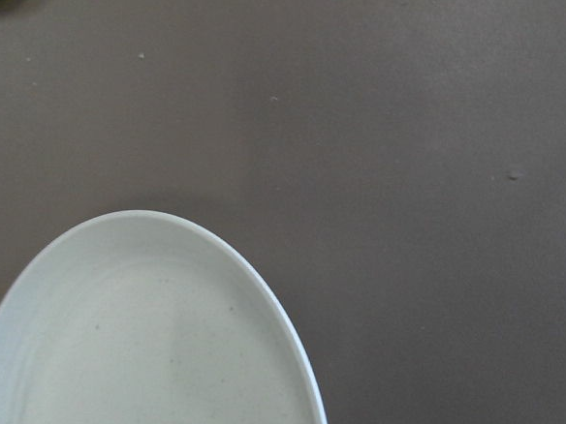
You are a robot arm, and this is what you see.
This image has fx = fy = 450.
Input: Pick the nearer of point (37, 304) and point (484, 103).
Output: point (484, 103)
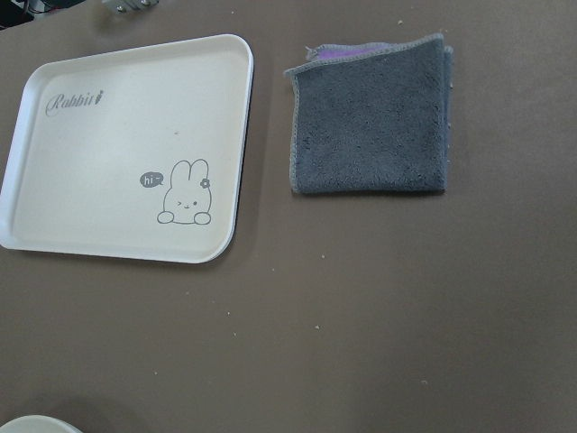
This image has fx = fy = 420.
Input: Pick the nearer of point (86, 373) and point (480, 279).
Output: point (480, 279)
